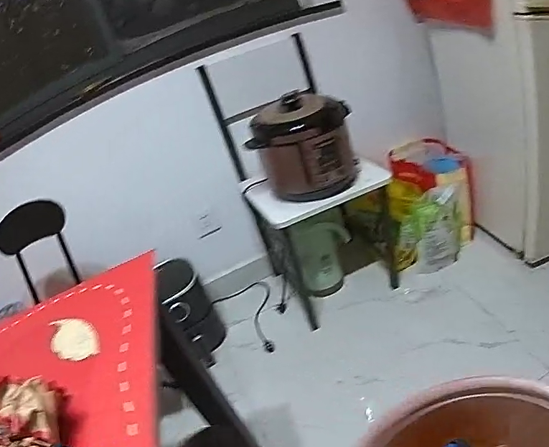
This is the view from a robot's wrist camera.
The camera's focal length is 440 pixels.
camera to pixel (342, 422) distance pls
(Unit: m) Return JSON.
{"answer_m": 1.106}
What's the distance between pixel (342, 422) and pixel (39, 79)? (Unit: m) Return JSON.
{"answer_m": 1.434}
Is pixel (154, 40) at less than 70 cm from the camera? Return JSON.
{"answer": false}
